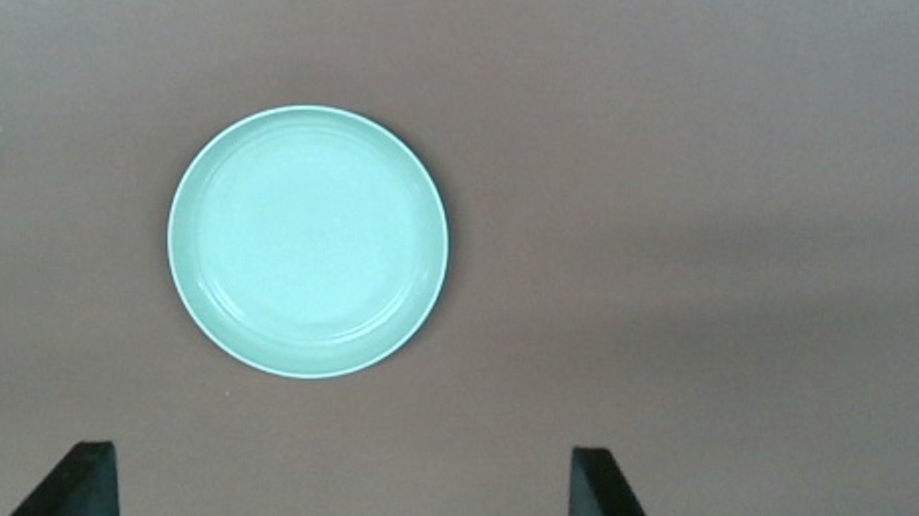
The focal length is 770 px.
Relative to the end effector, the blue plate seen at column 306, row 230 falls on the left.
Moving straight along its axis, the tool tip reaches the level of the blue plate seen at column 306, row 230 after 402 mm.
